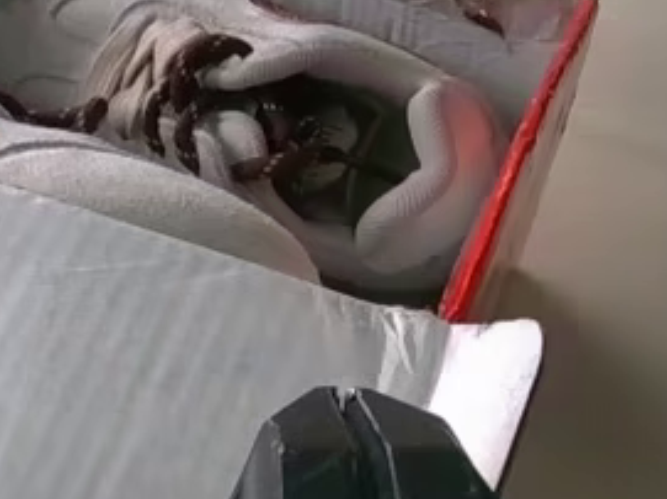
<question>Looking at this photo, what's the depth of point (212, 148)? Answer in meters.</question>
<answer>0.201 meters, roughly.</answer>
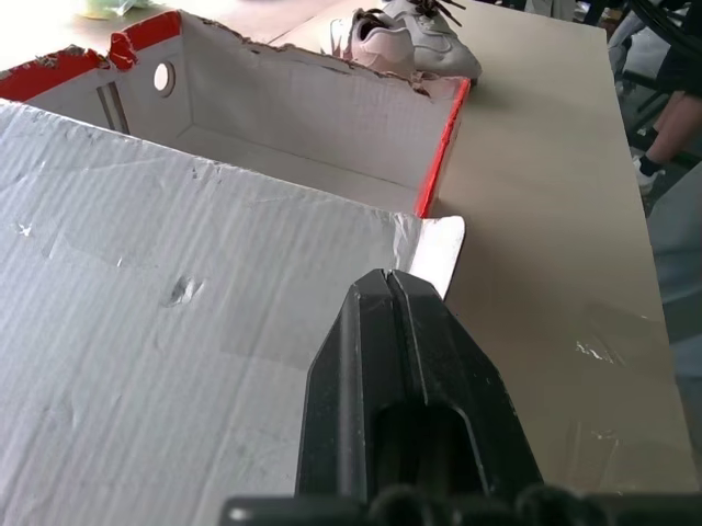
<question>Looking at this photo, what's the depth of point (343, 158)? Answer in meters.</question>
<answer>0.270 meters, roughly.</answer>
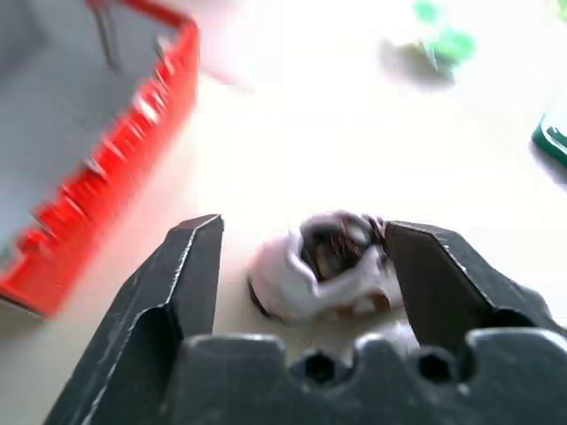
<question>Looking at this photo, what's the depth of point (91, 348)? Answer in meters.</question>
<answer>0.057 meters, roughly.</answer>
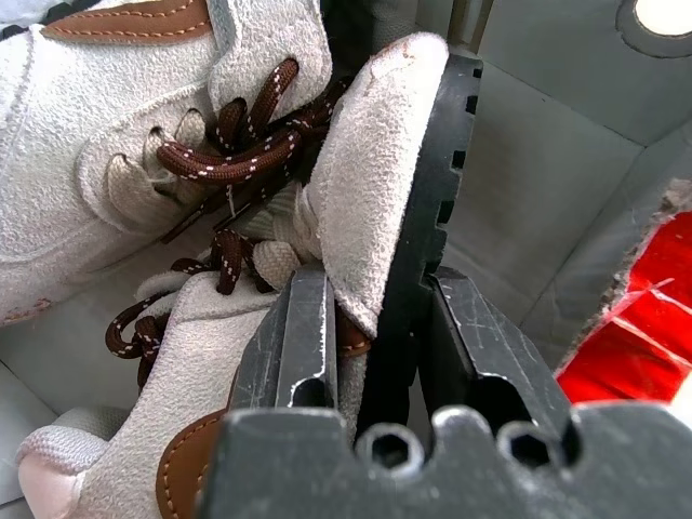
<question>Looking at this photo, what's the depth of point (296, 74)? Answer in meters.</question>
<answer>0.100 meters, roughly.</answer>
